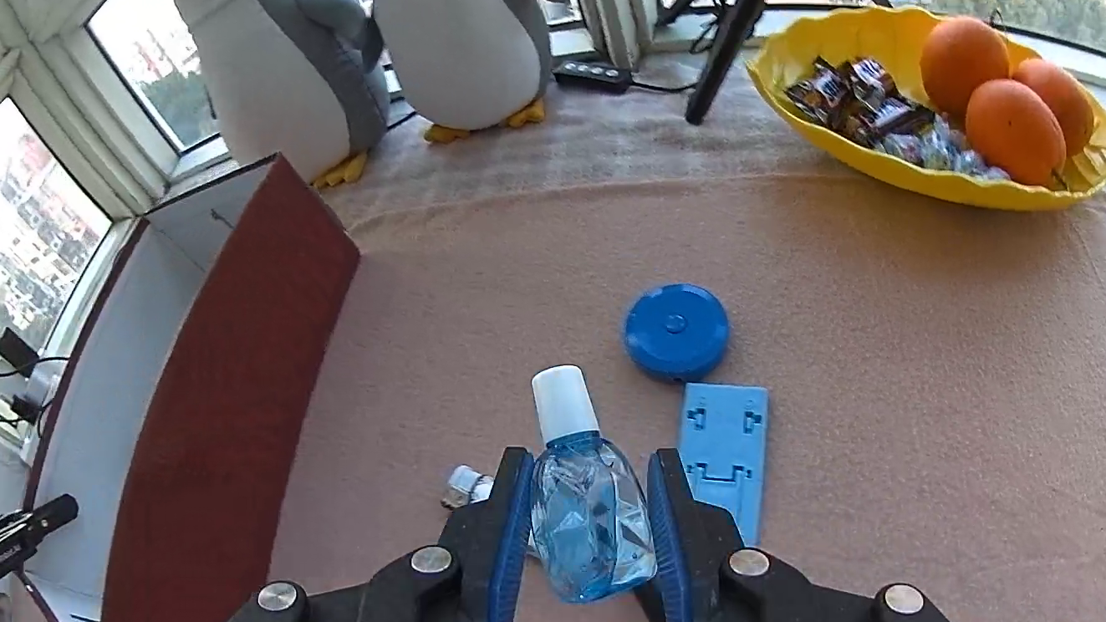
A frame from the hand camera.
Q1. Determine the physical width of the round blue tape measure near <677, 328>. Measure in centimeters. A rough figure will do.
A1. Something like 5 centimeters.

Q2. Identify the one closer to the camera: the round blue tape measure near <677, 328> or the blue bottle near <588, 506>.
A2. The blue bottle is the nearer one.

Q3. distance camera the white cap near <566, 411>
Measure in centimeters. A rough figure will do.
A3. Somewhere near 12 centimeters.

